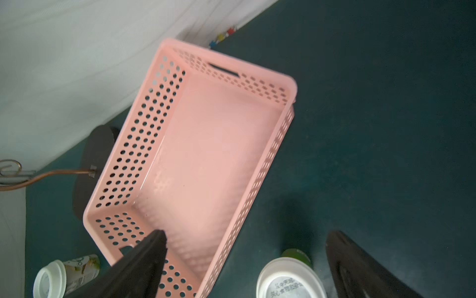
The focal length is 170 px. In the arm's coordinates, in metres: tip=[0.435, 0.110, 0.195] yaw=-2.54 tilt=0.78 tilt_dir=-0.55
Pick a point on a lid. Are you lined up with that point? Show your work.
Lid: at (288, 278)
Spot straight below the gripper: (287, 208)
Error right in the image: about 0.008 m
Error up in the image: about -0.058 m
Image right, in the arm's axes = (cos(yaw), sin(yaw)) = (cos(-2.54), sin(-2.54)) = (-0.824, -0.566)
Image up, in the arm's axes = (-sin(yaw), cos(yaw)) = (0.566, -0.824)
Move = error right * image right + error up * image up = 0.008 * (-0.824, -0.566) + (-0.058) * (0.566, -0.824) = (-0.039, 0.043) m
New position = tip + move = (0.435, 0.110) + (-0.039, 0.043) = (0.396, 0.153) m
Distance to move = sqrt((-0.039)^2 + 0.043^2) = 0.058 m
Lined up (within 0.02 m)? 0.058 >= 0.02, so no
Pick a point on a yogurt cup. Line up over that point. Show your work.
Yogurt cup: at (62, 276)
Spot straight below the gripper: (287, 208)
Error right in the image: about -0.412 m
Error up in the image: about -0.128 m
Image right, in the arm's axes = (cos(yaw), sin(yaw)) = (cos(-2.54), sin(-2.54)) = (-0.824, -0.566)
Image up, in the arm's axes = (-sin(yaw), cos(yaw)) = (0.566, -0.824)
Move = error right * image right + error up * image up = -0.412 * (-0.824, -0.566) + (-0.128) * (0.566, -0.824) = (0.267, 0.339) m
New position = tip + move = (0.435, 0.110) + (0.267, 0.339) = (0.702, 0.449) m
Distance to move = sqrt(0.267^2 + 0.339^2) = 0.432 m
Already lined up (within 0.02 m)? 0.432 >= 0.02, so no
